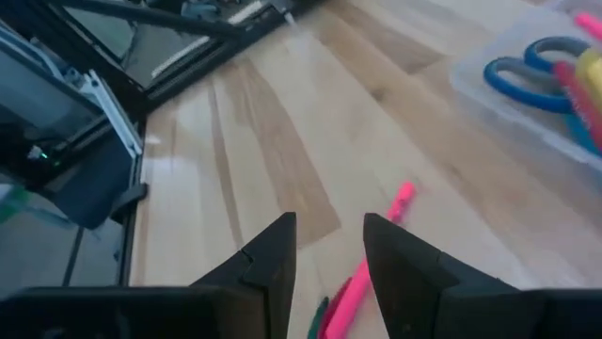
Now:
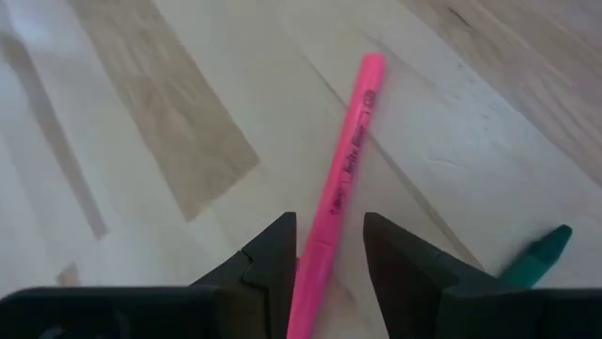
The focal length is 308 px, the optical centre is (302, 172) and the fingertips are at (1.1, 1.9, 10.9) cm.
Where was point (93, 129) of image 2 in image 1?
[251, 198]
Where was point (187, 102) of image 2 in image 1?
[307, 190]
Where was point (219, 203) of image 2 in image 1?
[314, 246]
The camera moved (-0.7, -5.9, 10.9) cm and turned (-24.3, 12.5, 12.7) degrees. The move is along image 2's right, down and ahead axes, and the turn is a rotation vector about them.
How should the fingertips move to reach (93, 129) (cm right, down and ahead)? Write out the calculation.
Same point in image 1: (251, 198)
Lens distortion: small
Corrected for the turn = (251, 198) rotated by (24.3, -12.5, -12.7) degrees = (166, 82)
Parallax in x = 166 - 93 = 73 px
Pixels from centre = 166 - 302 = -136 px
Depth = (focal length · move right - pixels from centre · move ahead) / parallax = (308 · (-0.7) - (-136) · 10.9) / 73 = (-215.6 - (-1482.4)) / 73 = 1266.8 / 73 = 17.4 cm
Right of the camera ≈ -12.0 cm
Down from the camera ≈ -2.4 cm
From the fingertips = (right, down, depth) - fingertips = (-12.0, -2.4, 17.4) - (1.1, 1.9, 10.9) = (-13.1, -4.3, 6.5) cm
Would the fingertips close on that exact spot? no
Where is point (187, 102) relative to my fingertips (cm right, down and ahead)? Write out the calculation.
Same point in image 1: (307, 190)
Lens distortion: small
Corrected for the turn = (307, 190) rotated by (24.3, -12.5, -12.7) degrees = (225, 60)
Parallax in y = 60 - 102 = -42 px
Pixels from centre = 60 - 172 = -112 px
Depth = (focal length · move down - pixels from centre · move ahead) / parallax = (308 · (-5.9) - (-112) · 10.9) / (-42) = (-1817.2 - (-1220.8)) / (-42) = -596.4 / (-42) = 14.2 cm
Right of the camera = (x - centre x) · depth / focal length = (187 - 302) · 14.2 / 308 = -5.3 cm
Down from the camera = (y - centre y) · depth / focal length = (102 - 172) · 14.2 / 308 = -3.2 cm
From the fingertips = (right, down, depth) - fingertips = (-5.3, -3.2, 14.2) - (1.1, 1.9, 10.9) = (-6.4, -5.1, 3.3) cm
Would the fingertips close on that exact spot? no
